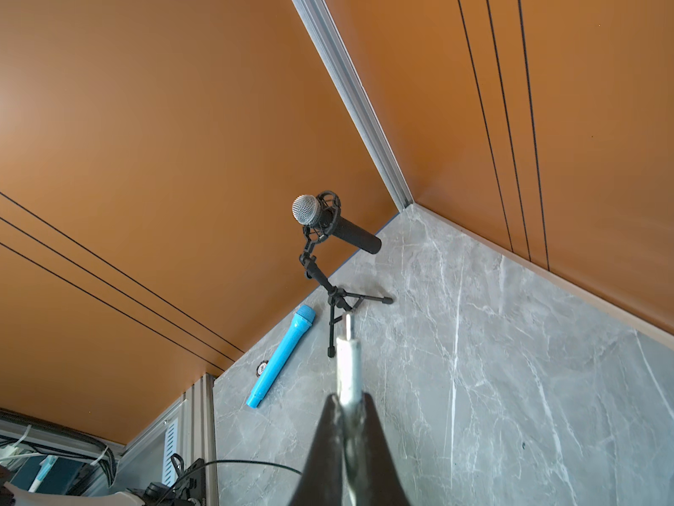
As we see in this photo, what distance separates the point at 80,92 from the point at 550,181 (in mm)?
745

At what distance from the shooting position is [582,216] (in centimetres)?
37.2

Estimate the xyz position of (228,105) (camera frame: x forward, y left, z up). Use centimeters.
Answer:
(57.3, 21.6, 27.7)

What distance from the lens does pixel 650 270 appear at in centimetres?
33.8

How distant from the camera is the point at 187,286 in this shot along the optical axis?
69.5 cm

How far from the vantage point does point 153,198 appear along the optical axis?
590 millimetres

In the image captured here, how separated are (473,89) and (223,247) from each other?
59.0 cm

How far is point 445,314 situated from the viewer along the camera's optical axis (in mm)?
540

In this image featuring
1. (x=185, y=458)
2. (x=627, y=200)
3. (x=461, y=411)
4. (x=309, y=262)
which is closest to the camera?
(x=627, y=200)

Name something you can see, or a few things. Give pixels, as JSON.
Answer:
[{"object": "charging plug", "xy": [349, 358]}]

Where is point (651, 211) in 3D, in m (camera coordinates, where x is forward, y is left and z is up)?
(0.293, -0.343, 0.043)

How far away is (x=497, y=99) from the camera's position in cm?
36.6

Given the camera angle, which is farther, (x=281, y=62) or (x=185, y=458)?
(x=185, y=458)

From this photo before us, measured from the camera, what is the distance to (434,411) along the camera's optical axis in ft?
1.474

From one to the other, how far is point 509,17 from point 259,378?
2.328 ft

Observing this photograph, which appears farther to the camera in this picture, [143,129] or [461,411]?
[143,129]

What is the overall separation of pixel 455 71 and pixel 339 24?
0.292 m

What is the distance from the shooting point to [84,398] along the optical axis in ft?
2.335
